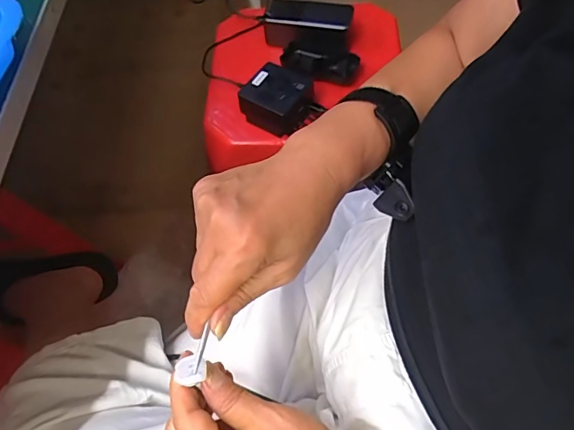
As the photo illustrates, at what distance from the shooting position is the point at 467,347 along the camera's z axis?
0.234 metres

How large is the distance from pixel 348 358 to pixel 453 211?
0.141 meters

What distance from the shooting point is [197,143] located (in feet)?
3.681

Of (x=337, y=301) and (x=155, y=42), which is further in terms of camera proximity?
(x=155, y=42)

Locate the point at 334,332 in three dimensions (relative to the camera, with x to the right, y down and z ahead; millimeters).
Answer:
(38, 94, 355)

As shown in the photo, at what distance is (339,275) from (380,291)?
4.8 centimetres

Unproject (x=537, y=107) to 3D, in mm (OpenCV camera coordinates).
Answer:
(138, -59, 246)

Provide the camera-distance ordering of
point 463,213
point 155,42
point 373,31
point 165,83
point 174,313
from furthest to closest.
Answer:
point 155,42 > point 165,83 > point 174,313 > point 373,31 > point 463,213

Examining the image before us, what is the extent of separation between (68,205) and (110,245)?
13.4 cm

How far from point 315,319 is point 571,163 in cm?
24.0

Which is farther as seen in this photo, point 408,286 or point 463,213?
point 408,286

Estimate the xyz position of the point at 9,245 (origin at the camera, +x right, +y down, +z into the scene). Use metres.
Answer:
(-0.521, 0.058, 0.839)

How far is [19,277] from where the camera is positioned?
62.3cm

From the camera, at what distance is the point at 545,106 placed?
24.4cm

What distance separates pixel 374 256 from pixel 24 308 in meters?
0.510

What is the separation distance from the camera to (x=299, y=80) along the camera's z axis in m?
0.593

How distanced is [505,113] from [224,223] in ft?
0.569

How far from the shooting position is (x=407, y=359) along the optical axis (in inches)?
12.57

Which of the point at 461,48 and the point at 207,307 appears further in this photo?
the point at 461,48

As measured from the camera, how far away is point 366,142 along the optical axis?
31.4 cm

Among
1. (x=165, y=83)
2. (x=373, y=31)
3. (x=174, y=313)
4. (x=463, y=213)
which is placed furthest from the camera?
(x=165, y=83)

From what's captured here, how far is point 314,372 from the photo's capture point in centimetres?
40.7

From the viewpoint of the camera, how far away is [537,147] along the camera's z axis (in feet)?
0.792
